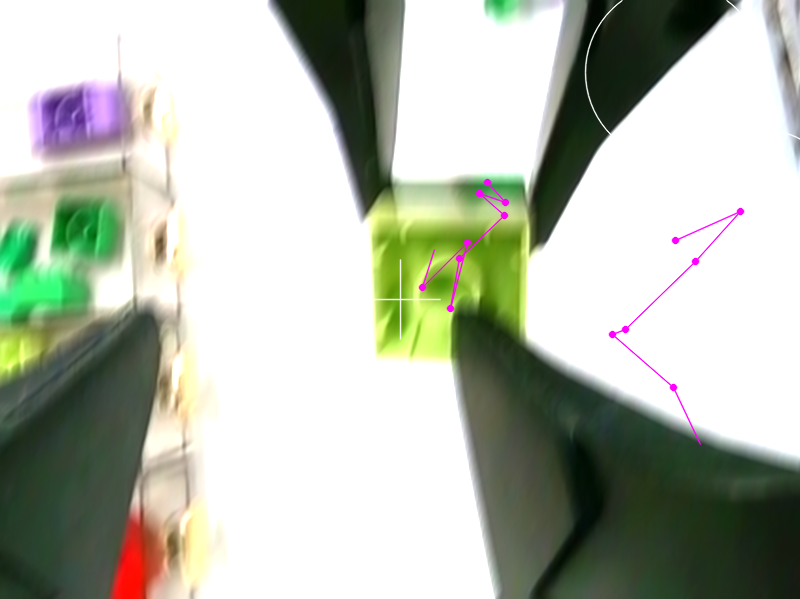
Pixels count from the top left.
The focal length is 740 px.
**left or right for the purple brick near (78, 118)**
left

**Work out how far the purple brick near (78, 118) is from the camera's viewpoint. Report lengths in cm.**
about 45.1 centimetres

